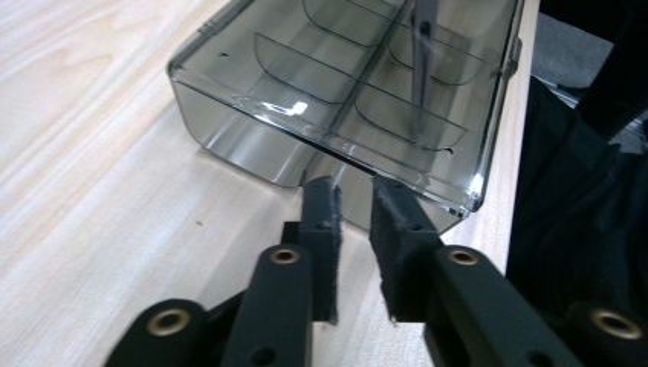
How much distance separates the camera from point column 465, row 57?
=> Around 23.3 cm.
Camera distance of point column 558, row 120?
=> That's 34.7 cm.
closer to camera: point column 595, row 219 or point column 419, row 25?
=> It's point column 419, row 25.
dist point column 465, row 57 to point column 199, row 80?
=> Around 18.8 cm.
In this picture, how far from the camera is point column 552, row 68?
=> Roughly 134.6 cm from the viewpoint.
